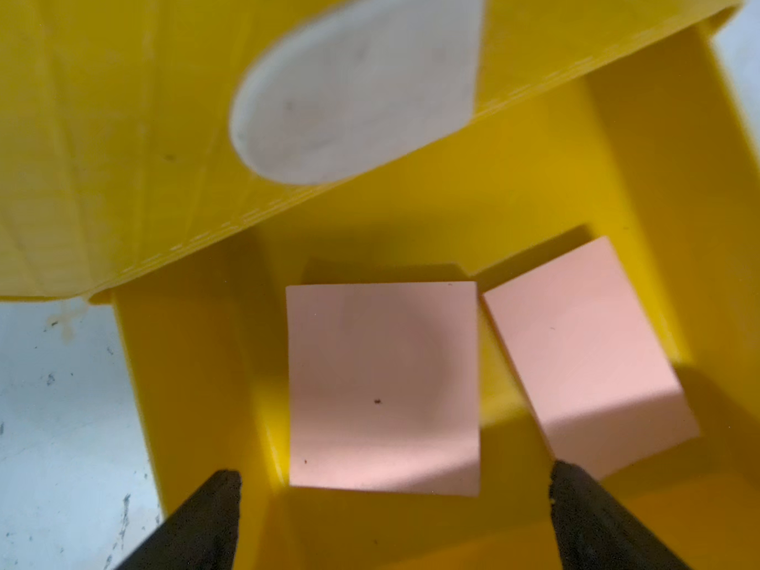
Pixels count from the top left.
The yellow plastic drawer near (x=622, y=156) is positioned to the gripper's right.
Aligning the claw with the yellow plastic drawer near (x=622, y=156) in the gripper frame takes 3.6 inches right and 2.2 inches up.
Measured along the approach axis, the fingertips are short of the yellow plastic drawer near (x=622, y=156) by 3.4 inches.
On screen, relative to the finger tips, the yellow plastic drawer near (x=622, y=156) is higher.
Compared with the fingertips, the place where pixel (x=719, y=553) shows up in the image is lower.
